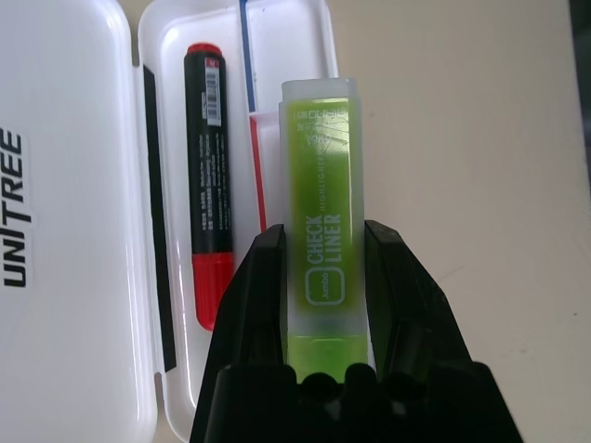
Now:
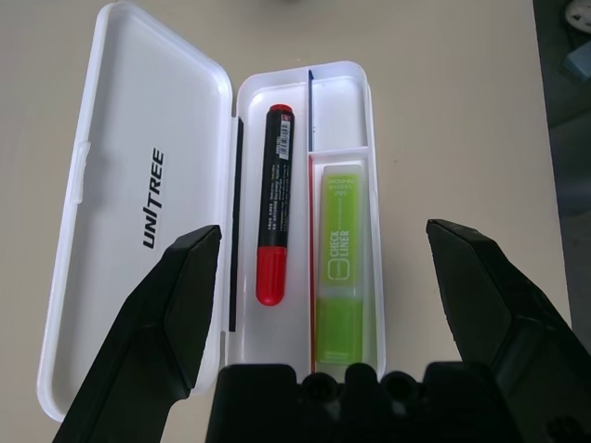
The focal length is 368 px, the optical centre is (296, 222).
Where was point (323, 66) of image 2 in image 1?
out of view
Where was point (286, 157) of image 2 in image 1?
[218, 122]
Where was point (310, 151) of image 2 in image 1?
[252, 112]
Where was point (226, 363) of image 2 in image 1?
[167, 415]
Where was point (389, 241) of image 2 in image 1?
hidden
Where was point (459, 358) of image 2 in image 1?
hidden
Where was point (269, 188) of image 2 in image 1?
[199, 169]
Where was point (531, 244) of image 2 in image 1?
[555, 221]
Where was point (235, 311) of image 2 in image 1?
[172, 342]
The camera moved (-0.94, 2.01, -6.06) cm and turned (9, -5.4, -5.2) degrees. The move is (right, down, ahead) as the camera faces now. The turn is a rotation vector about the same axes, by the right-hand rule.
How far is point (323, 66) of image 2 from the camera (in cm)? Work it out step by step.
Match in image 1: out of view, so can't triangulate
Depth ~ 23.8 cm
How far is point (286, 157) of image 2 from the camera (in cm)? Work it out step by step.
Match in image 1: (218, 122)
Lens distortion: small
Corrected for the turn = (218, 122) rotated by (-9, 5.4, 5.2) degrees = (262, 178)
Shift in x = 262 - 286 = -24 px
Pixels from centre = 262 - 296 = -34 px
Depth = (focal length * move right - pixels from centre * move ahead) / shift = (368 * (-0.94) - (-34) * (-6.06)) / (-24) = (-345.92 - 206.04) / (-24) = -551.96 / (-24) = 23.0 cm
